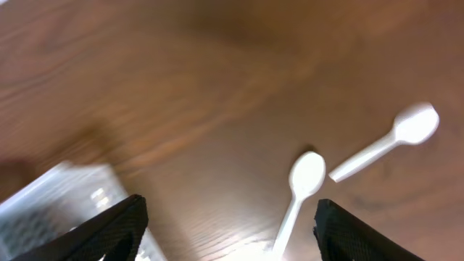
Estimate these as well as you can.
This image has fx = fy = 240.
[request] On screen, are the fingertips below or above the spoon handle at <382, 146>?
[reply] below
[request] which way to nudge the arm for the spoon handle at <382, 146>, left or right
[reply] right
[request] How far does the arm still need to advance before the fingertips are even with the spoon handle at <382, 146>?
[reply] roughly 8.4 inches
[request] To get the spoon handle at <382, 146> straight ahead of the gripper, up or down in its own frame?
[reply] down
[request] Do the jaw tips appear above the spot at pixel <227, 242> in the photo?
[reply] yes
